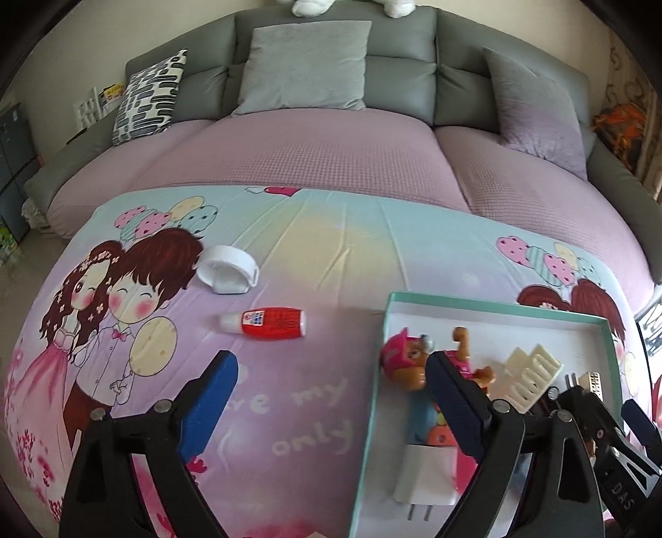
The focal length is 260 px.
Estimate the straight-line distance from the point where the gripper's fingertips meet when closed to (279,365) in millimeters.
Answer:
83

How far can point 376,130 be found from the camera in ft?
1.651

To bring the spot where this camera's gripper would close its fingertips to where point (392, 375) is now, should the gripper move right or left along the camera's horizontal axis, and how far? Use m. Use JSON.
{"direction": "right", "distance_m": 0.041}

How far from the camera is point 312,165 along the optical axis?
39.9cm

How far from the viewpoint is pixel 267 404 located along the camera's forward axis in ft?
0.584

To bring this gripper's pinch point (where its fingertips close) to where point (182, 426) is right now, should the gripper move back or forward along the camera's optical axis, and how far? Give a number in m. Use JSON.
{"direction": "back", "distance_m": 0.069}

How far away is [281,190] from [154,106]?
2.825ft

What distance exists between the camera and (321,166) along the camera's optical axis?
0.395 m

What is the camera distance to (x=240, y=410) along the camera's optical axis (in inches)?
6.84

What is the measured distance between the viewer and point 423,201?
14.42 inches

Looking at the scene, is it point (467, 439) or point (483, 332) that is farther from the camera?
point (483, 332)

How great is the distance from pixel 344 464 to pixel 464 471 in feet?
0.278

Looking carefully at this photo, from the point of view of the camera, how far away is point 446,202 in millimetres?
368

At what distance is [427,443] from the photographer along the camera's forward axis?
0.447ft

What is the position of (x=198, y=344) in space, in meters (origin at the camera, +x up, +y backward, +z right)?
(-0.054, -0.205, -0.120)

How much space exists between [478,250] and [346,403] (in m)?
0.228

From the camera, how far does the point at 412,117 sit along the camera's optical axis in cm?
67.1

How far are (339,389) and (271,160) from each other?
0.398 m

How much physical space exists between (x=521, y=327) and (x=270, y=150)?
1.622 feet

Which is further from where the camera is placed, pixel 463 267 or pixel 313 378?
pixel 463 267

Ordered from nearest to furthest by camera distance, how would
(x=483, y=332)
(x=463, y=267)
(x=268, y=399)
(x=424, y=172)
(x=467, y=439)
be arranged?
1. (x=467, y=439)
2. (x=268, y=399)
3. (x=483, y=332)
4. (x=463, y=267)
5. (x=424, y=172)

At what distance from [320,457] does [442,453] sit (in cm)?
8.6

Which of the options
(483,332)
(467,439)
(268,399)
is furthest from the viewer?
(483,332)

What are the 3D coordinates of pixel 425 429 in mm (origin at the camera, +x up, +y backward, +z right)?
(-98, -143, 65)

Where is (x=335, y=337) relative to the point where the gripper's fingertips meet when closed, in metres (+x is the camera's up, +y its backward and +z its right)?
(-0.009, -0.079, 0.005)

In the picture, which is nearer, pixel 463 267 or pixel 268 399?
pixel 268 399

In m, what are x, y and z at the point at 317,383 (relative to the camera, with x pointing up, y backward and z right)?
(-0.076, -0.188, -0.010)
